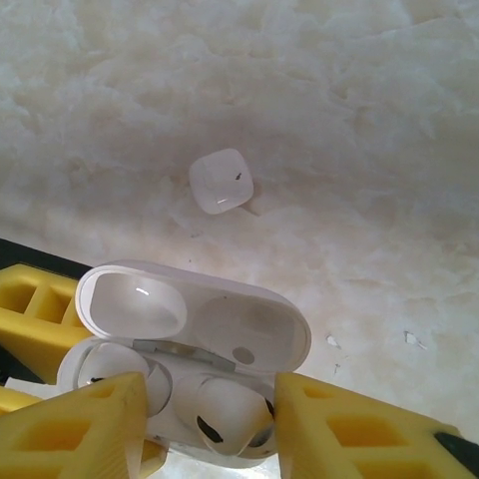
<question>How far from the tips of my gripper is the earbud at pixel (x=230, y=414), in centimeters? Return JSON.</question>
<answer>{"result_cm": 0.7}</answer>
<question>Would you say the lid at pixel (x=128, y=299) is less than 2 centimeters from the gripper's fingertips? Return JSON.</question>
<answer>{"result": false}</answer>
